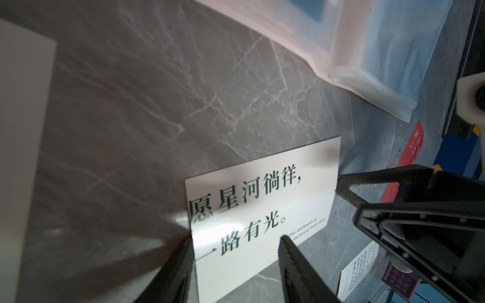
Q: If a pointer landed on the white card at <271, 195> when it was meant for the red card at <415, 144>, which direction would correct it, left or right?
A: Right.
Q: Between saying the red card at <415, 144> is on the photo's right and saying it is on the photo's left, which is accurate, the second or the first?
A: The first.
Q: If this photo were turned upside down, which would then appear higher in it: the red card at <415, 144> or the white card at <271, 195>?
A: The white card.
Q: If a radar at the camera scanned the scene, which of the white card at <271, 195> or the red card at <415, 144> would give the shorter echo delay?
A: The white card.
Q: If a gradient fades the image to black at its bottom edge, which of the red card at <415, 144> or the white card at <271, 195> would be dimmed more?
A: The white card.
